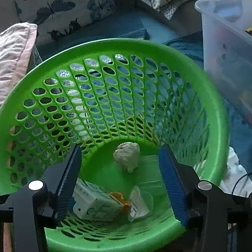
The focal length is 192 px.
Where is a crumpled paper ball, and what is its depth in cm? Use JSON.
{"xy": [127, 156], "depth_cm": 36.4}
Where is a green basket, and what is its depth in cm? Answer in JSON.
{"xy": [19, 98], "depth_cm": 23.9}
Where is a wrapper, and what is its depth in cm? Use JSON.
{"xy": [137, 205], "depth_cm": 30.8}
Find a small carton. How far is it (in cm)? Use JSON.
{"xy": [93, 205], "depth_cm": 23.8}
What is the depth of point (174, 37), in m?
0.808
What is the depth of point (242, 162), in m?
0.386
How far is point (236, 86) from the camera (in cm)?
45.5
